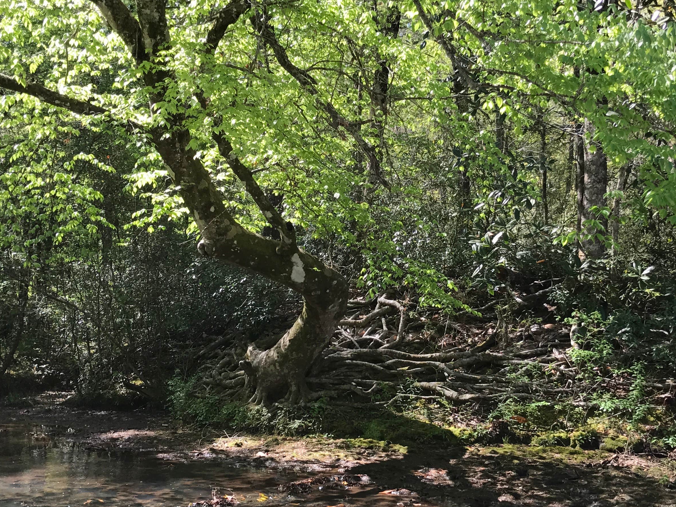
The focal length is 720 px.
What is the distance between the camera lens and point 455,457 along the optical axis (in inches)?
354

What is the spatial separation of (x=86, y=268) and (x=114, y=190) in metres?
1.59

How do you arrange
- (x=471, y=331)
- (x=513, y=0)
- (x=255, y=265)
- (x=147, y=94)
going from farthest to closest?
(x=471, y=331) > (x=255, y=265) > (x=147, y=94) > (x=513, y=0)

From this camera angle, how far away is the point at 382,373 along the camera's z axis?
11.6m

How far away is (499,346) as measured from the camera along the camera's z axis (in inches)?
459

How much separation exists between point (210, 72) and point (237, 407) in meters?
5.56

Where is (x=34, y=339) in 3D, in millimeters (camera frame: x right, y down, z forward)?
(-5858, 1675, 13978)

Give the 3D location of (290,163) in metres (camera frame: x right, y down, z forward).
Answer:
(-0.64, -1.22, 9.82)

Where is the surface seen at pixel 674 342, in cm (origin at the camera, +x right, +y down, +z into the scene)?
(463, 122, 970)

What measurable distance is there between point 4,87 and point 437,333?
25.1 ft

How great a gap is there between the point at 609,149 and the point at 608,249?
4.61 metres

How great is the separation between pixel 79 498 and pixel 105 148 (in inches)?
327

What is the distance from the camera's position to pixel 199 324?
13519 millimetres

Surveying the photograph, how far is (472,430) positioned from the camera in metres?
9.92

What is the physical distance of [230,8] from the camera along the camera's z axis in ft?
29.6

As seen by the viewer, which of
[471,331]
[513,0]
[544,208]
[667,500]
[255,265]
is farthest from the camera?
[544,208]

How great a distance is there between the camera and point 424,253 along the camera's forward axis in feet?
41.5

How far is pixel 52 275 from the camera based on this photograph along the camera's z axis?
45.0 ft

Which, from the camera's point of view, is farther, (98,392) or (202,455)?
(98,392)

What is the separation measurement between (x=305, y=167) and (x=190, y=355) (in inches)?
203

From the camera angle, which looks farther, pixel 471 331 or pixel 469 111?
pixel 471 331

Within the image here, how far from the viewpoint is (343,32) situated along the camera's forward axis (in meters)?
9.71
